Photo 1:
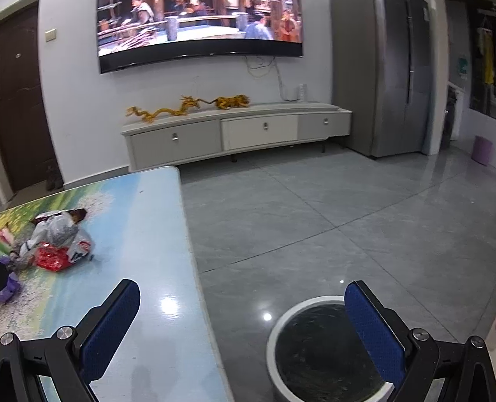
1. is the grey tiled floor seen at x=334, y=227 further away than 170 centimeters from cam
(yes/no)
No
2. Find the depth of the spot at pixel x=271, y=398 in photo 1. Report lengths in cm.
44.8 centimeters
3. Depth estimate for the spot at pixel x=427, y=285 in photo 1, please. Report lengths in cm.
70.5 centimeters
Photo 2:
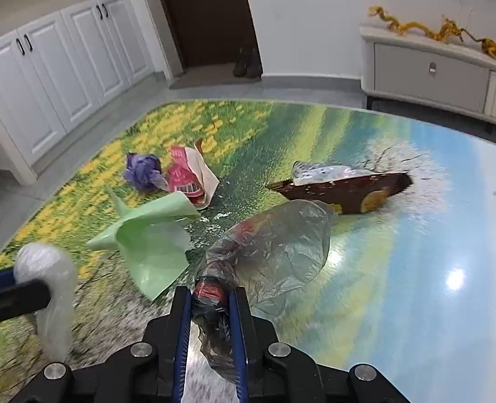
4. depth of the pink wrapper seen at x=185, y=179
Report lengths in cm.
24.7 centimeters
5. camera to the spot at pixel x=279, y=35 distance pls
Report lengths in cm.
141.4 centimeters
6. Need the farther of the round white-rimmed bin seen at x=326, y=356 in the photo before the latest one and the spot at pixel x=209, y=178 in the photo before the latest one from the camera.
The spot at pixel x=209, y=178 in the photo before the latest one
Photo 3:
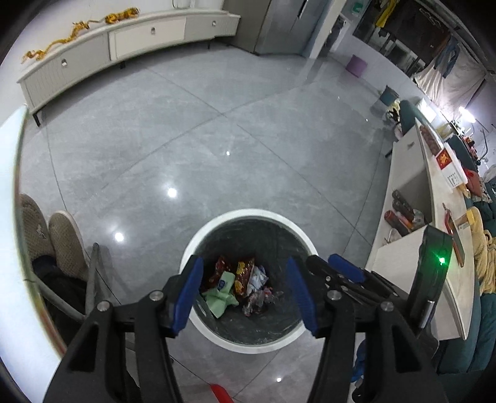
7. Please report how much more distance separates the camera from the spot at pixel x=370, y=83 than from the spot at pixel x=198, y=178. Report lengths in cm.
170.1 centimeters
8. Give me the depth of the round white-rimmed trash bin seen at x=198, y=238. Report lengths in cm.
28.9 centimeters
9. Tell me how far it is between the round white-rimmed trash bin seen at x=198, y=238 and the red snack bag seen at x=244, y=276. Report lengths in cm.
17.1 centimeters
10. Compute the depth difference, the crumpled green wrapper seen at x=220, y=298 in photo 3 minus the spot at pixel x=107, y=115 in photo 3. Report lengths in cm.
-30.4 centimeters
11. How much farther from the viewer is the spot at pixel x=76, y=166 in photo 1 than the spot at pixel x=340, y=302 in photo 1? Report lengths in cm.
105.5 centimeters
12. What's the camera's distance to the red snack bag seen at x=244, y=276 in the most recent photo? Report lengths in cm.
40.6 centimeters
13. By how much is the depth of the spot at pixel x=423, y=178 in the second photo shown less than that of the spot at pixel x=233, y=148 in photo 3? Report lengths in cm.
50.5 centimeters
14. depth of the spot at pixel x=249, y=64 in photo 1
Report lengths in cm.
166.5 centimeters
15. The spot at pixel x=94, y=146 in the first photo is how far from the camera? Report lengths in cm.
148.7 centimeters
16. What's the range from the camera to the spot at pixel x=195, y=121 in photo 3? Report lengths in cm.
76.4 centimeters
